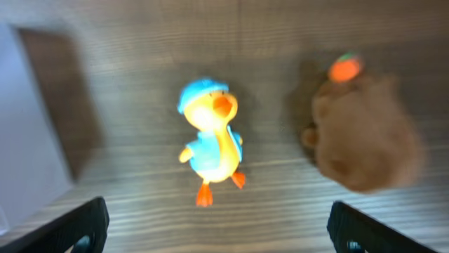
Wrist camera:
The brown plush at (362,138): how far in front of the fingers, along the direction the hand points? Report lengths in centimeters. About 10.0cm.
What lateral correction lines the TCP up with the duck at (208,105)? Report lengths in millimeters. 14mm left, more or less.
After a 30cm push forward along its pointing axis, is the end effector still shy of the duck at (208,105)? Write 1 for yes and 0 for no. 0
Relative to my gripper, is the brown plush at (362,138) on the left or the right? My answer: right.
